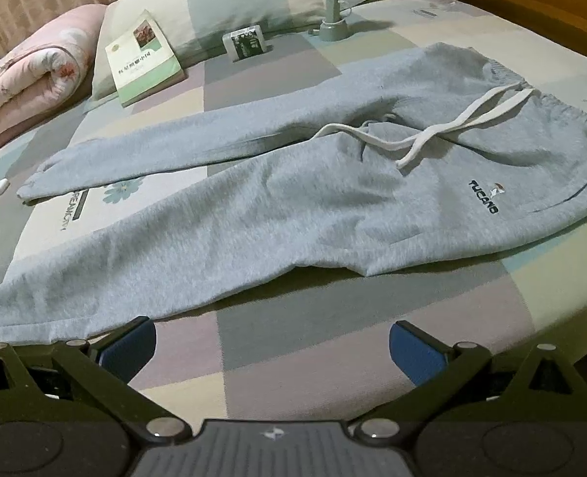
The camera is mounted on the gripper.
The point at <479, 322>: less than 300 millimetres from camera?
yes
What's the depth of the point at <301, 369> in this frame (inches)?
around 10.0 inches
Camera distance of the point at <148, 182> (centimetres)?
around 48.0 centimetres
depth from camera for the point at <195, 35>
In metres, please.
around 0.768 metres
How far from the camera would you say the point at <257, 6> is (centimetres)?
around 74.5 centimetres
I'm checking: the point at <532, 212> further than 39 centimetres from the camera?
no
